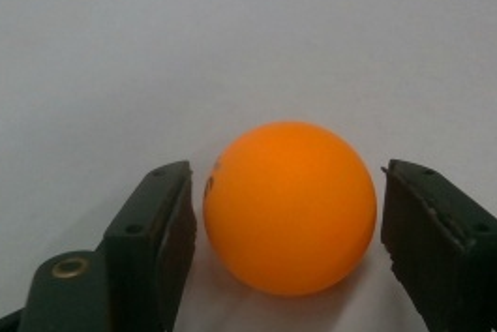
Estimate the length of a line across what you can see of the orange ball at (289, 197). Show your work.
Actual size ≈ 3.8 cm
Opposite edges: (289, 122), (289, 295)
Size in the image = 295 - 122 = 173 px
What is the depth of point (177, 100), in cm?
14.0
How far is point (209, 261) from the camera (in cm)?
11.0
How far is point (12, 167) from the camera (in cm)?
12.0
